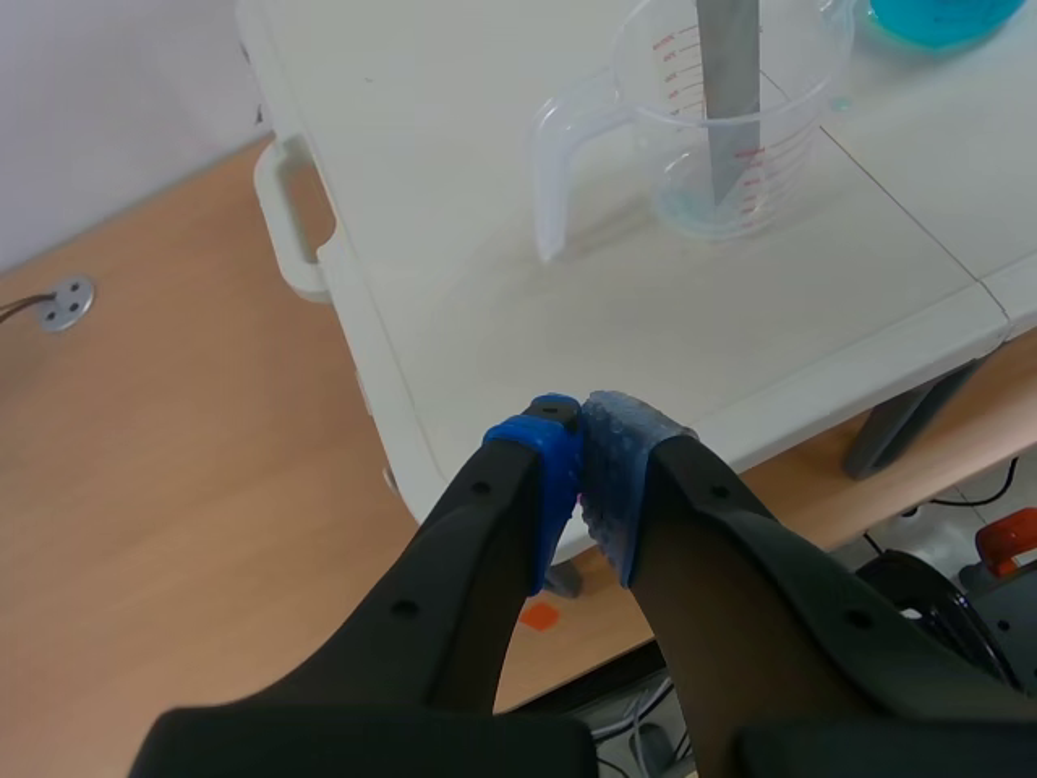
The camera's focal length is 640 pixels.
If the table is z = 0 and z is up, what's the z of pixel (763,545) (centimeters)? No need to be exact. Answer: Approximately 19 cm.
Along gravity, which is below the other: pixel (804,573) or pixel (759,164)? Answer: Pixel (759,164).
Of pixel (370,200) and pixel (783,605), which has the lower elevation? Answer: Pixel (370,200).
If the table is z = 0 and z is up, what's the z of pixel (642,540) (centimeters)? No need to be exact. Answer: Approximately 16 cm.
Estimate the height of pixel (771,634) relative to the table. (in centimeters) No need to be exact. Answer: Approximately 19 cm.
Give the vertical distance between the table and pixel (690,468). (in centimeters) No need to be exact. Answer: Approximately 17 cm.
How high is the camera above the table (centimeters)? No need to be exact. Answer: Approximately 27 cm.
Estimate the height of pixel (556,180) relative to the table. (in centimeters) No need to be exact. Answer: Approximately 5 cm.
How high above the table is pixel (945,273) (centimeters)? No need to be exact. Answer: Approximately 0 cm.
